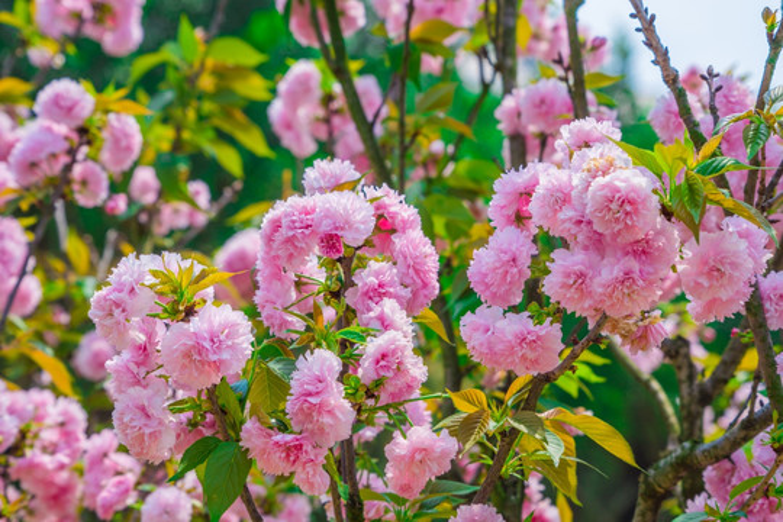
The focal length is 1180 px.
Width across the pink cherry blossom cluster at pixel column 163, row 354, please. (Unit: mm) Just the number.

116

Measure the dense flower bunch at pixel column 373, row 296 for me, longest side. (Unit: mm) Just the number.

195

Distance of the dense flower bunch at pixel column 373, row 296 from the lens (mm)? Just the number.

701

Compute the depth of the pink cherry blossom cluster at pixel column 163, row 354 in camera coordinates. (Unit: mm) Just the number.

653

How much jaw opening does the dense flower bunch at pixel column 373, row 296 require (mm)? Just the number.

99

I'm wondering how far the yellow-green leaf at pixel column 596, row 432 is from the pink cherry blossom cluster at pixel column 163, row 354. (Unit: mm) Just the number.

256

